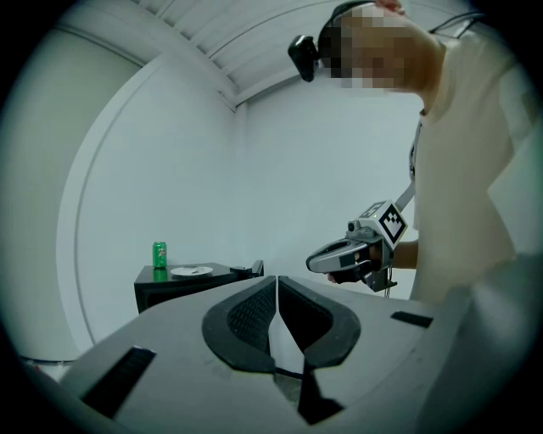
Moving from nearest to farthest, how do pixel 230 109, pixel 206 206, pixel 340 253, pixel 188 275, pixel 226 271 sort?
pixel 340 253 < pixel 188 275 < pixel 226 271 < pixel 206 206 < pixel 230 109

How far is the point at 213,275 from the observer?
399 millimetres

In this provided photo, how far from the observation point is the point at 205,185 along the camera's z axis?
0.84 meters

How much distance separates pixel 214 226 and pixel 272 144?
78.0 centimetres

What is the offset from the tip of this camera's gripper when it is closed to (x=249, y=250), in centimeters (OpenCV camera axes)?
(-18.3, 18.1, 76.6)

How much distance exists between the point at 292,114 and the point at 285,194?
745 millimetres

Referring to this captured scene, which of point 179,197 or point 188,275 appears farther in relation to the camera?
point 179,197

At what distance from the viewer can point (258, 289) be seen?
8.3 centimetres

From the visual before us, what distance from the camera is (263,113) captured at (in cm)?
107.7

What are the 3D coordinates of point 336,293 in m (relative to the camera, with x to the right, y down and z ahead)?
(0.042, 0.051, 0.073)

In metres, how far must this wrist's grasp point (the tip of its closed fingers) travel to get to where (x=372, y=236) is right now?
0.17

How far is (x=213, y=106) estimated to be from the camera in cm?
92.3

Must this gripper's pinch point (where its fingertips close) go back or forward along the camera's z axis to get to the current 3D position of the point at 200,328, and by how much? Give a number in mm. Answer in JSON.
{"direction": "back", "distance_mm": 70}

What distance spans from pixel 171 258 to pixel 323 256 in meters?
0.77

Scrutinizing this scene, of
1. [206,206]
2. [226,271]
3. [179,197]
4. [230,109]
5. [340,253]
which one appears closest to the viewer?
[340,253]

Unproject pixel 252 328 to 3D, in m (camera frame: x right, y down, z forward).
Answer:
(-0.014, 0.074, 0.069)

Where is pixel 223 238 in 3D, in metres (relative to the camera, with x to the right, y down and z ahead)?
(-0.379, 0.162, 0.924)

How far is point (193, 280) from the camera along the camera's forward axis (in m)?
0.34

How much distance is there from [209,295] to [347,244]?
22.8 cm

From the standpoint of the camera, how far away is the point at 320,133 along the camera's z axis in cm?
80.9

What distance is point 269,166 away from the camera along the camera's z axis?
0.92 m

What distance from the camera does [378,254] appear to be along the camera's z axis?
176 mm

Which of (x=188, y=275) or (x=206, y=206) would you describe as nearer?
(x=188, y=275)

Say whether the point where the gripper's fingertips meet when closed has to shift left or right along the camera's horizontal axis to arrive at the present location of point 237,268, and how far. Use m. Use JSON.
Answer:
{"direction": "left", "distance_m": 0.150}

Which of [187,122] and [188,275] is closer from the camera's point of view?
[188,275]

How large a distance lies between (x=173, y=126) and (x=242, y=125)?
68.2 cm

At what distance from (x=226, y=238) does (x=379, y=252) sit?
3.074 feet
